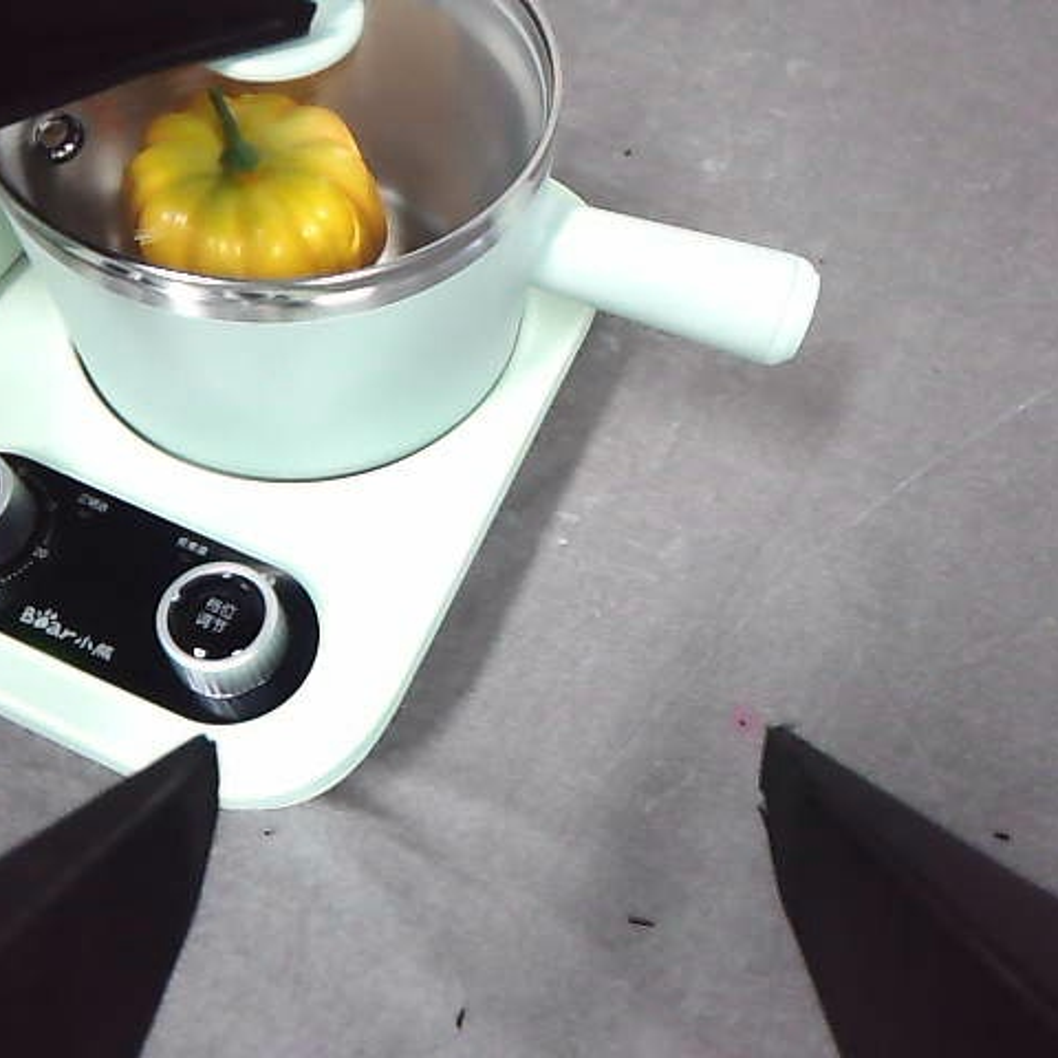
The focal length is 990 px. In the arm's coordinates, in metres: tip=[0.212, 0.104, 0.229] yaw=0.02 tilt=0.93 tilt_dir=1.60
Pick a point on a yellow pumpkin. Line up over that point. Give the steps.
Yellow pumpkin: pixel (252, 186)
Where the gripper would land: (487, 990)
Error right in the picture ≈ -0.074 m
Error up in the picture ≈ 0.209 m
Picture right, in the arm's axes = (cos(yaw), sin(yaw)) = (cos(0.02), sin(0.02)) = (1.000, 0.020)
Picture up, in the arm's axes = (-sin(yaw), cos(yaw)) = (-0.020, 1.000)
Move = error right × picture right + error up × picture up = -0.074 × (1.000, 0.020) + 0.209 × (-0.020, 1.000) = (-0.078, 0.208) m
Target = tip + move = (0.212, 0.104) + (-0.078, 0.208) = (0.134, 0.312) m
Length of the move = √((-0.078)² + 0.208²) = 0.222 m
Lined up already (within 0.02 m)? 0.222 ≥ 0.02, so no
